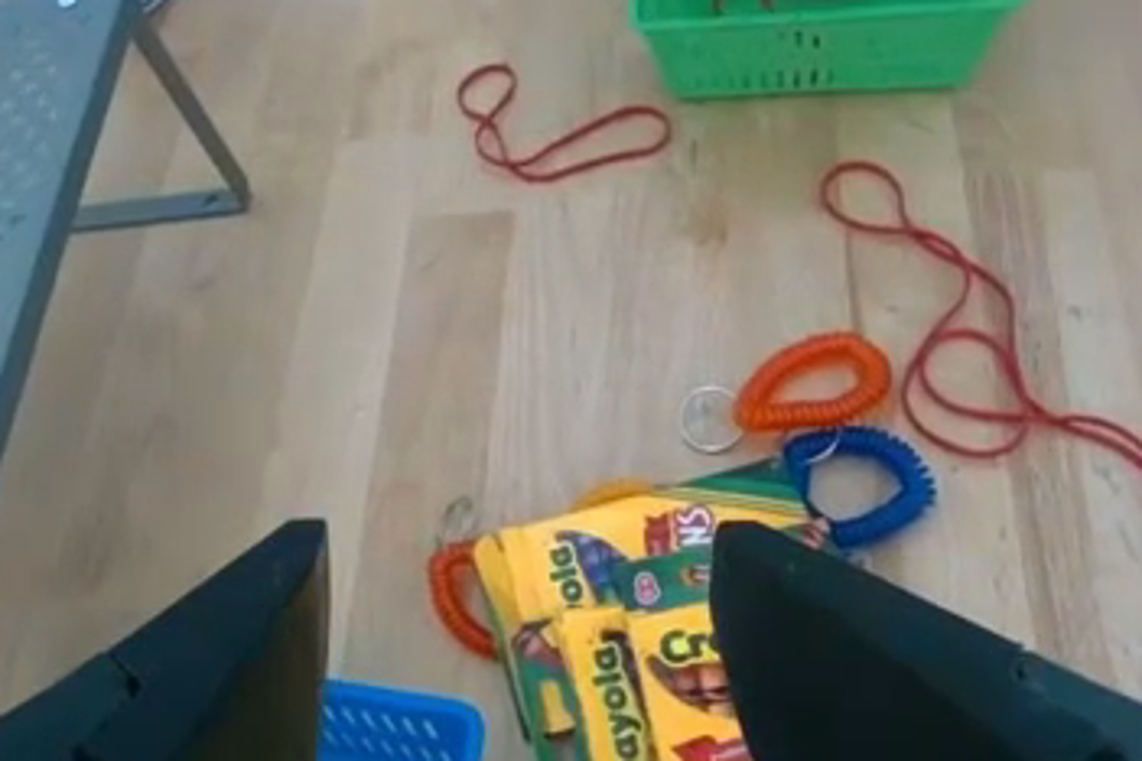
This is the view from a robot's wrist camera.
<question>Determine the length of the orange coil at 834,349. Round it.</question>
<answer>5 centimetres</answer>
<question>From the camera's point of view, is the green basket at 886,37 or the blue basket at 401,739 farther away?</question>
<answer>the green basket</answer>
